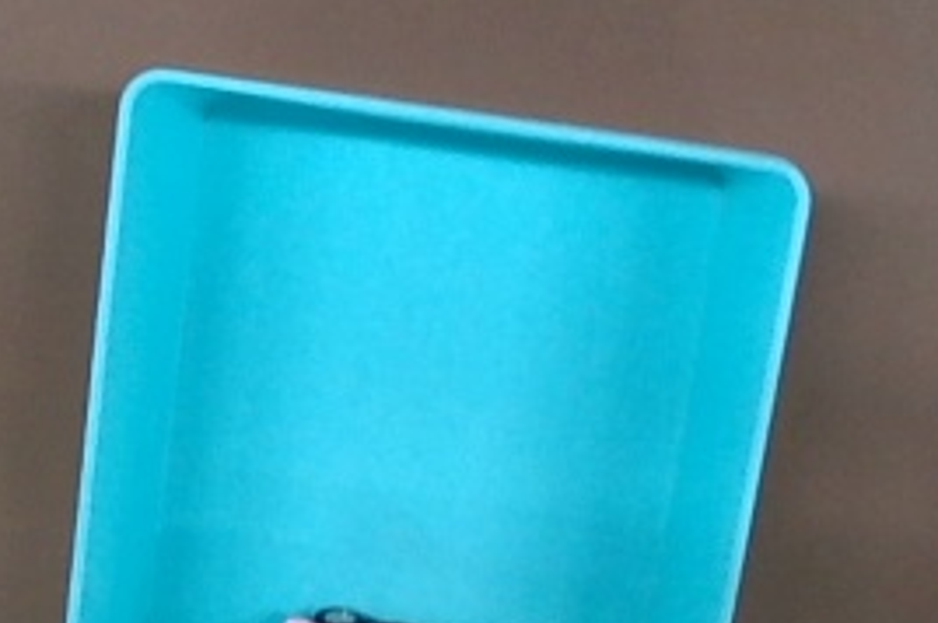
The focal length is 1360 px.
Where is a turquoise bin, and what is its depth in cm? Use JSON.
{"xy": [439, 362], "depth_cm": 56.2}
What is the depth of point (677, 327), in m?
0.554
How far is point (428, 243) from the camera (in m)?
0.555
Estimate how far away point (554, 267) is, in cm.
55.4
